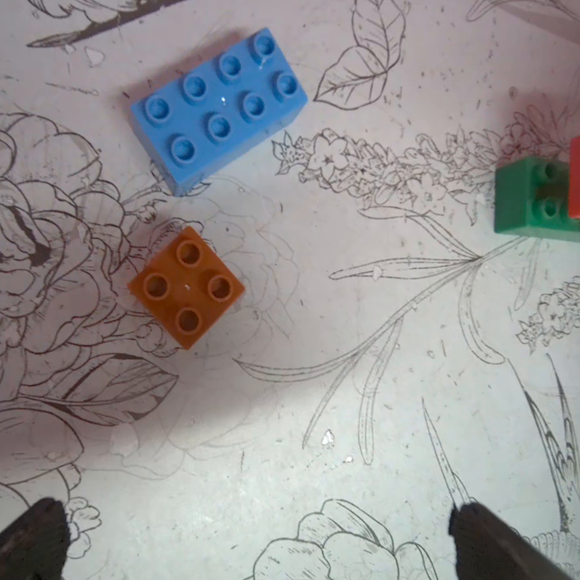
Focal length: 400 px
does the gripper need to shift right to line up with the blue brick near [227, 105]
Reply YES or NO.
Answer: NO
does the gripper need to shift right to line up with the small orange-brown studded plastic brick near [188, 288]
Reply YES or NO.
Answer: NO
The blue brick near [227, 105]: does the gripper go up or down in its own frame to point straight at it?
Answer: up
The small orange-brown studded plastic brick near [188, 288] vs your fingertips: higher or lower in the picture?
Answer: higher
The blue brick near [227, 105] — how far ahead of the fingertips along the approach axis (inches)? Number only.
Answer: 4.2
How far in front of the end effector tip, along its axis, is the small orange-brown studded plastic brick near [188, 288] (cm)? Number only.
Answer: 7.3
